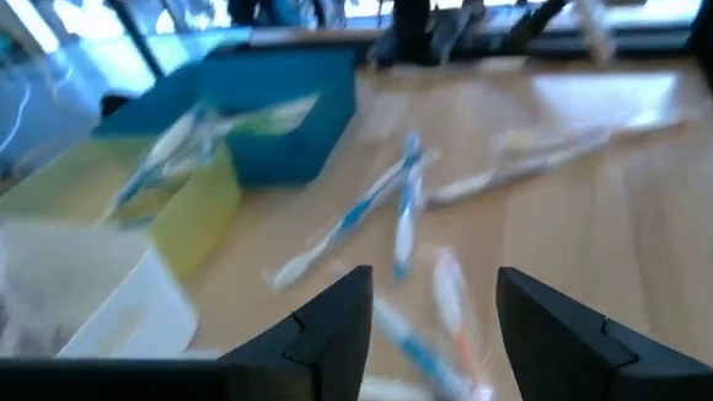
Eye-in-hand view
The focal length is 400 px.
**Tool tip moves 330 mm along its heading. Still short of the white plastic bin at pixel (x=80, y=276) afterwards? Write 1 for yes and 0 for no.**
0

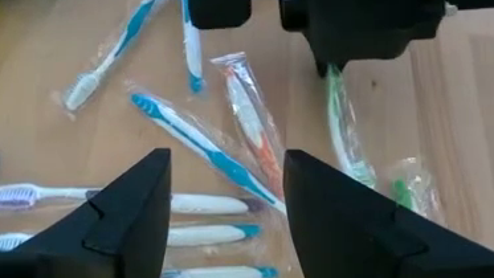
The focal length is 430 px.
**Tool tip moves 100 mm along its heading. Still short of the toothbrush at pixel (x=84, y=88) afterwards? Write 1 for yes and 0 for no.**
1

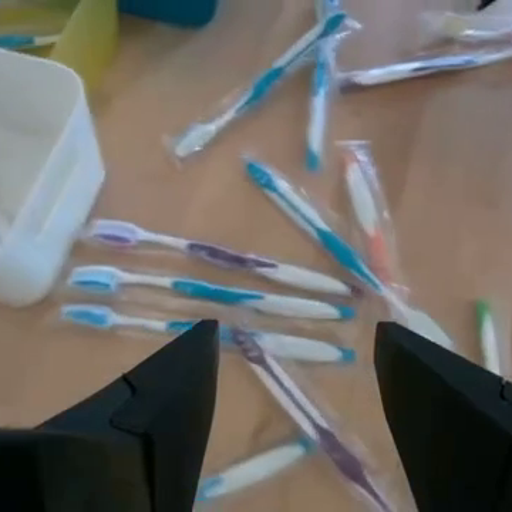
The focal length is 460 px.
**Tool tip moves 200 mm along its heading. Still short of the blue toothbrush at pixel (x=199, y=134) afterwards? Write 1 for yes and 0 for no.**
1

